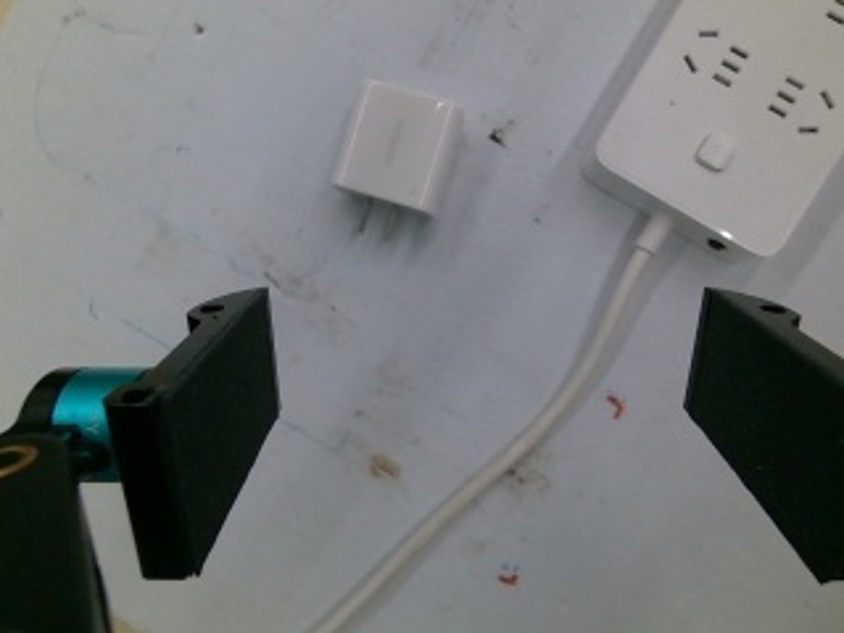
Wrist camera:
Judging by the image, how wide do you think the small white plug adapter is? -> About 4.9 cm, judging by the image.
Checking: how far is the small white plug adapter from my camera right now? -> Approximately 25.0 cm.
